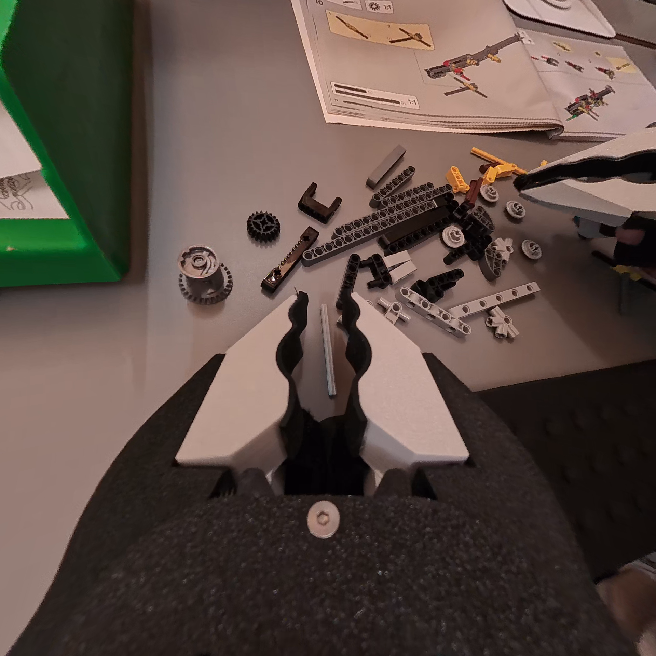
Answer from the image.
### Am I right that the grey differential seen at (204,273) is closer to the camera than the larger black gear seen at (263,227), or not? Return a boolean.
True

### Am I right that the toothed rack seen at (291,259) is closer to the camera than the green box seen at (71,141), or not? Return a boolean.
False

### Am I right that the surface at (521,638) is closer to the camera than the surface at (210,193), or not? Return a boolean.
True

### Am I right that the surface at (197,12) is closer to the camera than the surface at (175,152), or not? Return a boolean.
False

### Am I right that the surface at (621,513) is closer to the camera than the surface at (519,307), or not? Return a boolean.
True

